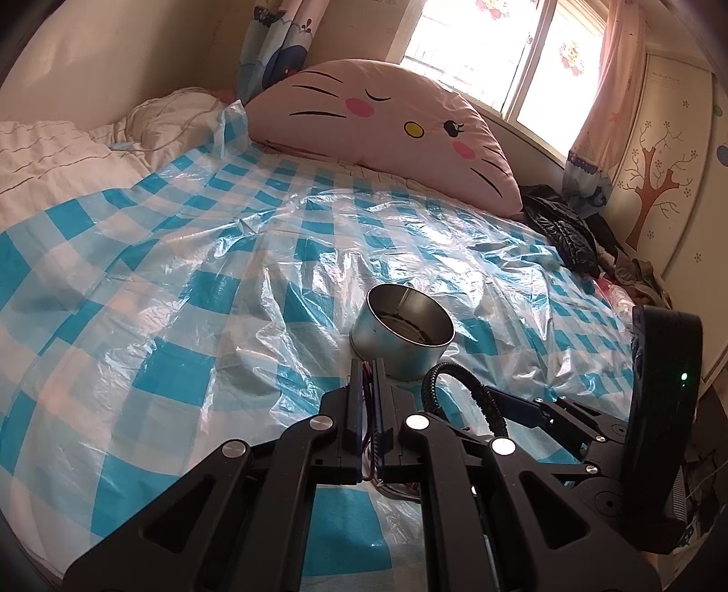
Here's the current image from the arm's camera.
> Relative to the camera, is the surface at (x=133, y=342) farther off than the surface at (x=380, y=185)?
No
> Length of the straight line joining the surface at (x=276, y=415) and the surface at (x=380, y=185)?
Approx. 0.77 m
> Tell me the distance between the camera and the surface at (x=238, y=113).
Approx. 0.57 m
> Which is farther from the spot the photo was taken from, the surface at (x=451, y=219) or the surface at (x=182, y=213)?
The surface at (x=451, y=219)
